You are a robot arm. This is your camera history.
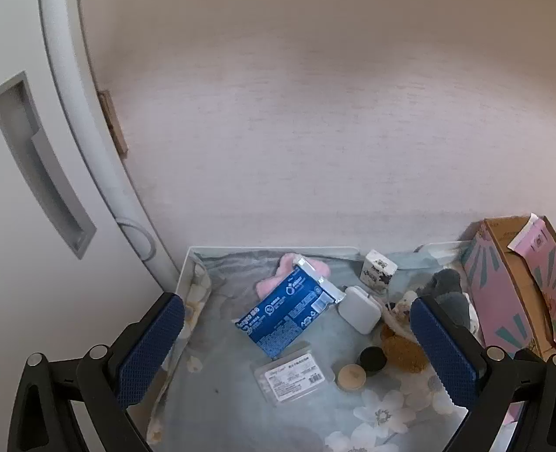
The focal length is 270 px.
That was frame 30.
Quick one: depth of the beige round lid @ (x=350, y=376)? The camera is 324 mm from the beige round lid @ (x=350, y=376).
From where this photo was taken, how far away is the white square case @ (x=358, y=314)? It's about 367 mm away.
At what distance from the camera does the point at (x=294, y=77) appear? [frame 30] Depth: 235 mm.
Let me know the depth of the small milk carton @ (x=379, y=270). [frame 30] Maybe 374 mm.
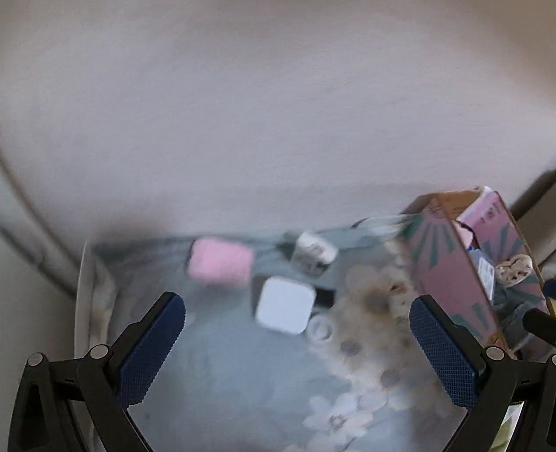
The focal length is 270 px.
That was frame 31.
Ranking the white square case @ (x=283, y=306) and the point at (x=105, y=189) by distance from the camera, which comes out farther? The white square case @ (x=283, y=306), I'd say.
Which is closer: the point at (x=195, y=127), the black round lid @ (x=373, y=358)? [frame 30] The point at (x=195, y=127) is nearer the lens.
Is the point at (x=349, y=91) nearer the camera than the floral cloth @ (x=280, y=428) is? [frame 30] Yes.
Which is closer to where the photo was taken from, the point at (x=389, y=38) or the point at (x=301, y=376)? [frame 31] The point at (x=389, y=38), by the look of it.
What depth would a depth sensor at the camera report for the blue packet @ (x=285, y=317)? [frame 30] The camera is 345 mm from the blue packet @ (x=285, y=317).
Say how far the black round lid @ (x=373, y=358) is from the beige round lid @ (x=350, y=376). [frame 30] About 41 mm apart.
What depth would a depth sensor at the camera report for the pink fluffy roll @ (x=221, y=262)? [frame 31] 331 mm.
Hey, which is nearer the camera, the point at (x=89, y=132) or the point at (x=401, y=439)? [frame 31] That's the point at (x=89, y=132).
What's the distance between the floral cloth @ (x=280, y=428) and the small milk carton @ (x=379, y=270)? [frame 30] Roughly 268 mm.
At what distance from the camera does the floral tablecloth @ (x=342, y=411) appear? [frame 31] Around 279 mm.
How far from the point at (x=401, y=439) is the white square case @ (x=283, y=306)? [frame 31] The distance is about 259 mm.
